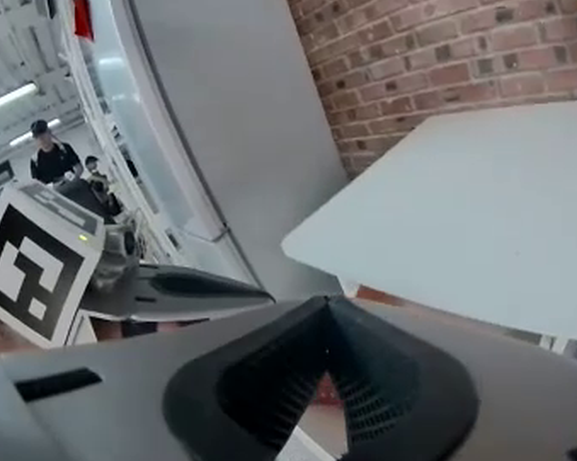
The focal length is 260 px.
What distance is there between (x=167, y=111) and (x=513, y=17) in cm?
80.8

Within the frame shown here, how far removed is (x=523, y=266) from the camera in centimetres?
16.6

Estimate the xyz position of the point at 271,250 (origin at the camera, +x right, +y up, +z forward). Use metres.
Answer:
(-0.049, -0.059, 0.748)

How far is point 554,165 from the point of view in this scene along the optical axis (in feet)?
0.75

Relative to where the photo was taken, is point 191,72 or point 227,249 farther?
point 227,249

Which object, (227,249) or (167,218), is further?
(167,218)

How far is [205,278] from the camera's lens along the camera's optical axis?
0.21 metres

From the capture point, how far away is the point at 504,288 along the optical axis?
0.538ft

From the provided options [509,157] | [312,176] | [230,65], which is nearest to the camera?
[509,157]

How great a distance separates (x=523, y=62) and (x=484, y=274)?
577 millimetres

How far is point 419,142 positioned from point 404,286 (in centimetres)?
40.4

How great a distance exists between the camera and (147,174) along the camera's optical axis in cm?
77.8

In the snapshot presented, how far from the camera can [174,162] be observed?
53.3 centimetres

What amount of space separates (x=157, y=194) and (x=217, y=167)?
0.34 meters

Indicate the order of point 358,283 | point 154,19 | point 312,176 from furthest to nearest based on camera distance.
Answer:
point 312,176, point 154,19, point 358,283

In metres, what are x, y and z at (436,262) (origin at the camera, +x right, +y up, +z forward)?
(0.138, -0.035, 0.220)

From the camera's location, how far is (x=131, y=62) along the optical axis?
1.386 feet

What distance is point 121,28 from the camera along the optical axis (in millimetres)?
387

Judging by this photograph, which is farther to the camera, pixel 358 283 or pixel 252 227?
pixel 252 227

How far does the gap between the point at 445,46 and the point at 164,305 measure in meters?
0.75

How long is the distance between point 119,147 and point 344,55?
2.919 ft

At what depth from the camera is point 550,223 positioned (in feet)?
0.58

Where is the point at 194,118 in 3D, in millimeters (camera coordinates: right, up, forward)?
(-221, 248, 542)
